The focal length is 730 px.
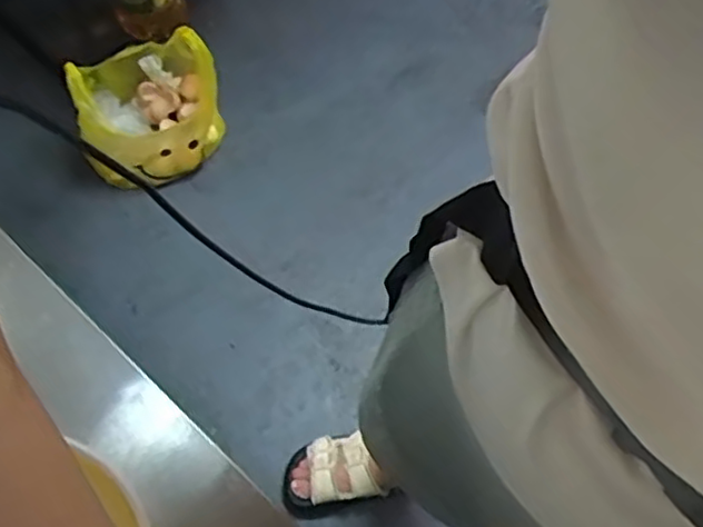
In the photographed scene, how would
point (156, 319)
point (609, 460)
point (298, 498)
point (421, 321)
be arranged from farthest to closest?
point (156, 319) → point (298, 498) → point (421, 321) → point (609, 460)

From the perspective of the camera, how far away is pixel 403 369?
472mm

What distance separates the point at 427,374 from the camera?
0.43 meters

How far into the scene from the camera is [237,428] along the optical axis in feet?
4.04

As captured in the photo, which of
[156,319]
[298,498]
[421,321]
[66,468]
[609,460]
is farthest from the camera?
[156,319]

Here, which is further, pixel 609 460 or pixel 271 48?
pixel 271 48

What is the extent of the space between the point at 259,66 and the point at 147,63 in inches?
7.18

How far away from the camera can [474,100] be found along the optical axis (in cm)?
141.3

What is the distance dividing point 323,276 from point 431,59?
1.506 ft

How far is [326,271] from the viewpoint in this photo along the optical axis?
132.2 centimetres

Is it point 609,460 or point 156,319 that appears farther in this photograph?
point 156,319

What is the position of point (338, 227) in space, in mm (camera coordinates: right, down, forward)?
(-24, -66, 1342)

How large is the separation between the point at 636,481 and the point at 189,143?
1042 mm

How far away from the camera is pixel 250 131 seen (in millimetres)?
1262

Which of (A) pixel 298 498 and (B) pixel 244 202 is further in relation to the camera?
(B) pixel 244 202

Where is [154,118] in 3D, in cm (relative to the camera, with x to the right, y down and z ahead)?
(-34.8, -25.6, 128.5)

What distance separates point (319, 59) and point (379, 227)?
1.060 feet

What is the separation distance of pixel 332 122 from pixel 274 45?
0.18 meters

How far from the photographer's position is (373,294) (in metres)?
1.33

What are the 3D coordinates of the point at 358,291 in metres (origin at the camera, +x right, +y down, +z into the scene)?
(0.013, 0.051, 1.324)

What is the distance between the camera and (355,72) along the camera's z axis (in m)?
1.27

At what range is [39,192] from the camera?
1.21 m

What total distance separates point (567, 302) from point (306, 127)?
1.07 meters
